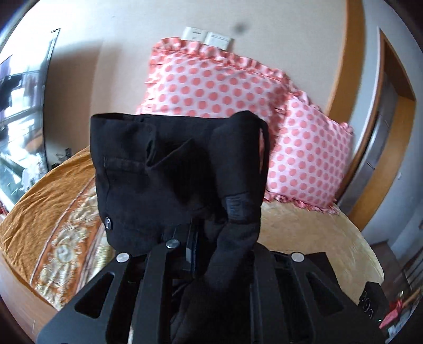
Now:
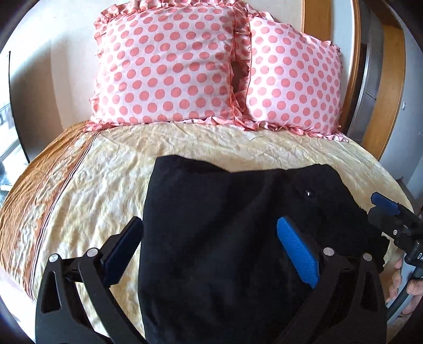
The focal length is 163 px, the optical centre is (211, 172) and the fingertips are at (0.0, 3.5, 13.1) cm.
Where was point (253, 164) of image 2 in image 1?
[266, 233]
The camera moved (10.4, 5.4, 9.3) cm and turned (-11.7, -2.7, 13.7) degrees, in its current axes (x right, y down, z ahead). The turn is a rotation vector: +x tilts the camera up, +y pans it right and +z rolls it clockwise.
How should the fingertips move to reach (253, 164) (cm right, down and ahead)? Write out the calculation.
Same point in image 1: (266, 233)
Lens distortion: too large to triangulate
Depth: about 30.3 cm
Right of the camera: about 8.1 cm
Down from the camera: about -1.6 cm
Offset = (right, down, depth) - fingertips = (8.1, -1.6, 30.3) - (0.0, 3.5, 13.1) = (8.1, -5.1, 17.2) cm
Between the fingers? no
